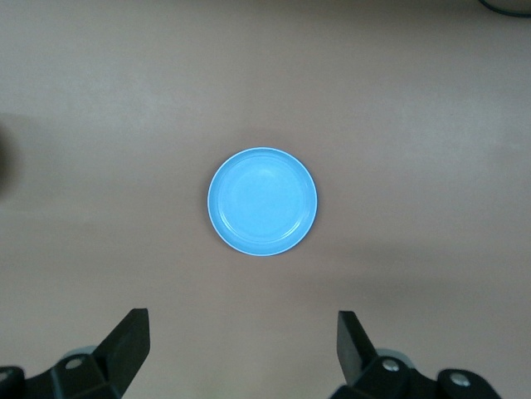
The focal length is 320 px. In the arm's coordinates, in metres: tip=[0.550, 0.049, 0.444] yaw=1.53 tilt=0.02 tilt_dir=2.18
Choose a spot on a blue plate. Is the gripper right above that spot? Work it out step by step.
Blue plate: at (262, 193)
Where the gripper would land: (256, 207)
Offset right in the picture ≈ 0.012 m
Offset up in the picture ≈ 0.027 m
Picture right, in the arm's axes = (cos(yaw), sin(yaw)) = (cos(1.53), sin(1.53)) = (0.041, 0.999)
Picture up, in the arm's axes = (-sin(yaw), cos(yaw)) = (-0.999, 0.041)
Move = offset right × picture right + offset up × picture up = 0.012 × (0.041, 0.999) + 0.027 × (-0.999, 0.041) = (-0.026, 0.013) m
New position = tip + move = (0.550, 0.049) + (-0.026, 0.013) = (0.524, 0.062) m
Length of the move = √((-0.026)² + 0.013²) = 0.029 m
Lined up (within 0.02 m)? 0.029 ≥ 0.02, so no
